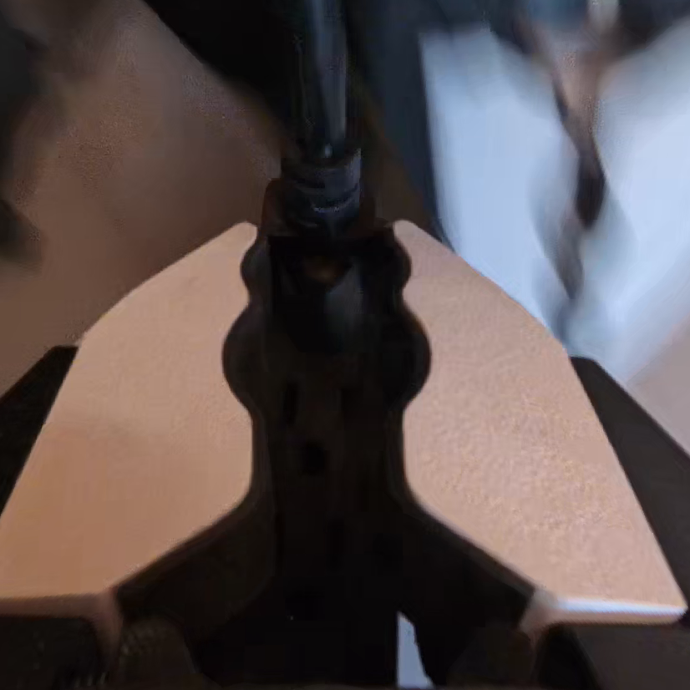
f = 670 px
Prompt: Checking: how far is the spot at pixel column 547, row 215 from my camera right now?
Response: 145 millimetres

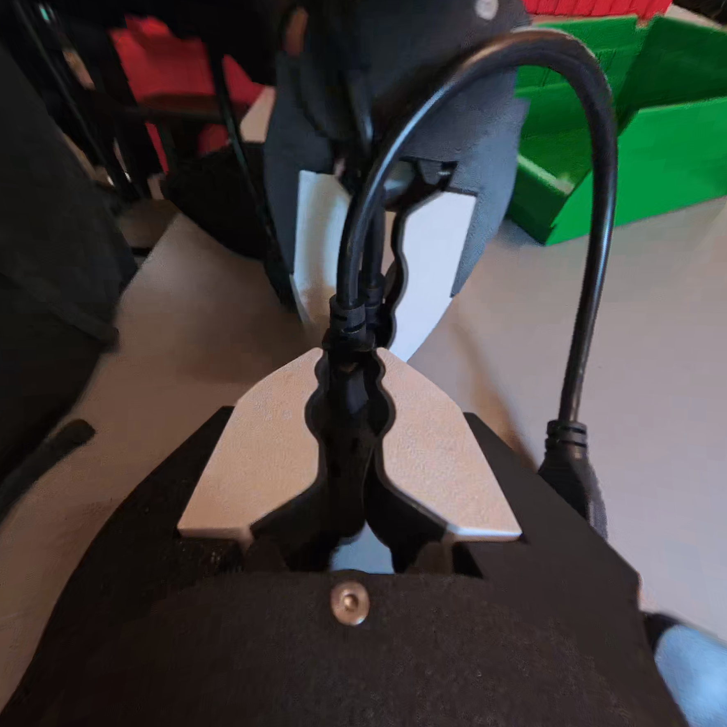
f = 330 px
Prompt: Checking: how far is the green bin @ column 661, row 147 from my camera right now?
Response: 249 millimetres

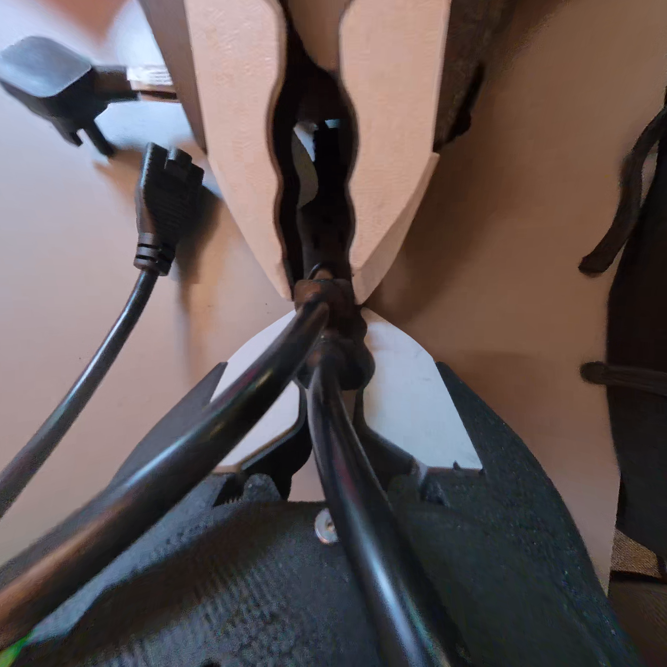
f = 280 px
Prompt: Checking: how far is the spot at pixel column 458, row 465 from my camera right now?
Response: 64 millimetres

